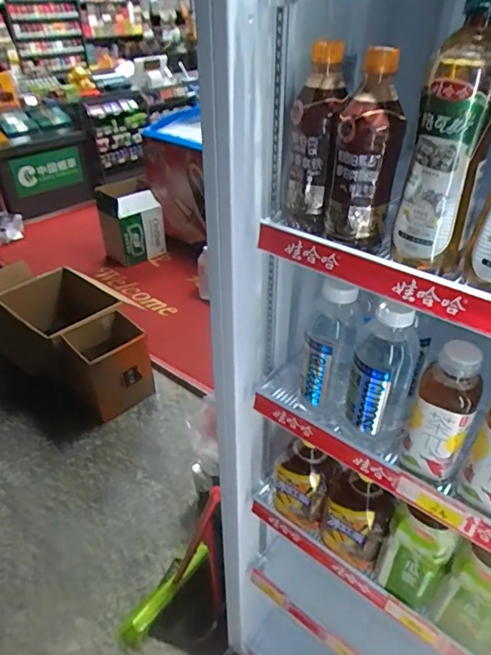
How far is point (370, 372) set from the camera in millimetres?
535

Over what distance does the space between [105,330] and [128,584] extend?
1.17 meters

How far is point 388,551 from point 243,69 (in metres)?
0.65

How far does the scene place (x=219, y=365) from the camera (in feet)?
2.44

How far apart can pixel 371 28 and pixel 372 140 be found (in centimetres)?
25.4

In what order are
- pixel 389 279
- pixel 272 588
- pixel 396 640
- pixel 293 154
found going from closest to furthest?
pixel 389 279 → pixel 293 154 → pixel 272 588 → pixel 396 640

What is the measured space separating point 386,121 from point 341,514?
536 mm

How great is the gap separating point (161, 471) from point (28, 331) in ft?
3.50

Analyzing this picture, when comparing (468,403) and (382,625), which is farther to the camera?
(382,625)

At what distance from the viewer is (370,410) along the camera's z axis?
56.5 cm

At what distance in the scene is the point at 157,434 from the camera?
220.8 cm

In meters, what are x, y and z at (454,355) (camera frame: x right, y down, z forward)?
(0.214, 0.029, 0.483)

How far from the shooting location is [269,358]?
0.73m

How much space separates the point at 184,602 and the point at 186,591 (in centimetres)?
3.0

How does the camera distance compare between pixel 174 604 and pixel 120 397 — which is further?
pixel 120 397

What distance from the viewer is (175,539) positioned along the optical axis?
1.83 m

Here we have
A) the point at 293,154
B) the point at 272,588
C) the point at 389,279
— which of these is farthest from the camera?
the point at 272,588

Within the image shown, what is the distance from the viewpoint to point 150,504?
76.60 inches

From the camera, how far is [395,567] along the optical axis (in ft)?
2.23

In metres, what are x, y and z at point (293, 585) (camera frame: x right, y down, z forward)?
(0.128, 0.685, 1.255)

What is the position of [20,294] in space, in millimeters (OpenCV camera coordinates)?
(-1273, -184, 2667)

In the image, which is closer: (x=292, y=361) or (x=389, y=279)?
(x=389, y=279)

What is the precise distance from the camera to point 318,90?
45.2 cm
